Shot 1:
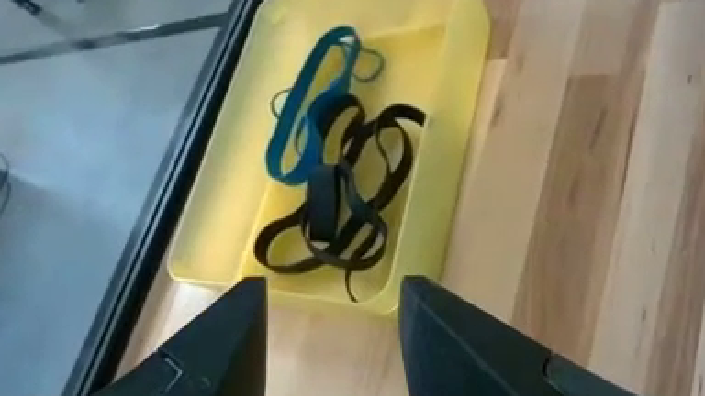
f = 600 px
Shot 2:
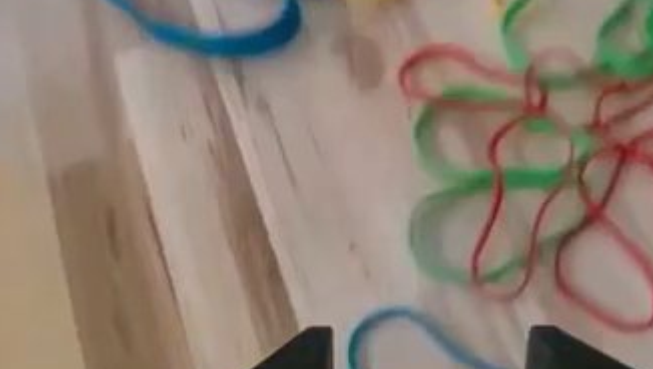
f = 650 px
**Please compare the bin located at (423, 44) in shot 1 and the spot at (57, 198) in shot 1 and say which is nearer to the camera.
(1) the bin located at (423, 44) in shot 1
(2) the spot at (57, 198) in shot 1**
1

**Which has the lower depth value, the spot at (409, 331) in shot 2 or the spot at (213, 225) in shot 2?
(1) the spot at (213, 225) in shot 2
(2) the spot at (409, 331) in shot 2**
2

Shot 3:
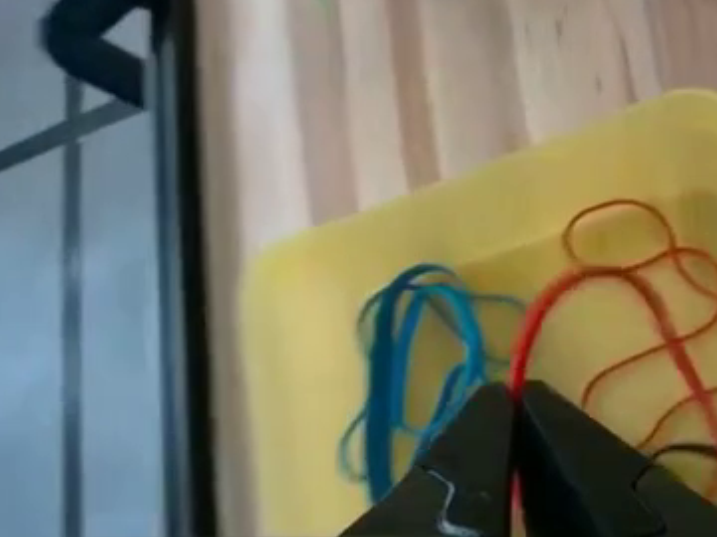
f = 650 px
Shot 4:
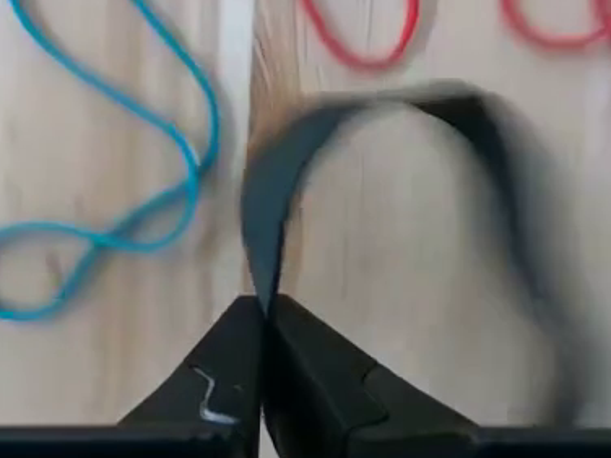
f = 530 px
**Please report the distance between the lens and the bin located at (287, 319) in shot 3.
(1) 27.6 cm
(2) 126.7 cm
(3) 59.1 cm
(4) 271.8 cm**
1

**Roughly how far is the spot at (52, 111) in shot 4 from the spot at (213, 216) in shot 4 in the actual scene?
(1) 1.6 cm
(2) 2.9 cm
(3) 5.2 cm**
3

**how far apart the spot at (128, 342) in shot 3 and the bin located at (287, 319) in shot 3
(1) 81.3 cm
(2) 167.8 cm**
2

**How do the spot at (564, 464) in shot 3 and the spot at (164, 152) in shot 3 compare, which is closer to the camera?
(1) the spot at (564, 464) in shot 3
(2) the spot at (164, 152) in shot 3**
1

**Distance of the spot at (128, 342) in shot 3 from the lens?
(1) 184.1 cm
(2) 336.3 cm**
1

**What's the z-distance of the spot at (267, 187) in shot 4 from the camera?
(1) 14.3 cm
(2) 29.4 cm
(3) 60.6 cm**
1

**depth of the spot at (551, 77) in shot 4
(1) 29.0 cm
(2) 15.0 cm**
2

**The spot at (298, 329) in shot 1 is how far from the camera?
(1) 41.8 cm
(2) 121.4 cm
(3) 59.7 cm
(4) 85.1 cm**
1

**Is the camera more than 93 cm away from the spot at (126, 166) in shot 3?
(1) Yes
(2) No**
1

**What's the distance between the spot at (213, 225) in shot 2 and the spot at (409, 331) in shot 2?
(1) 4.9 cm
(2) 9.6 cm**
2

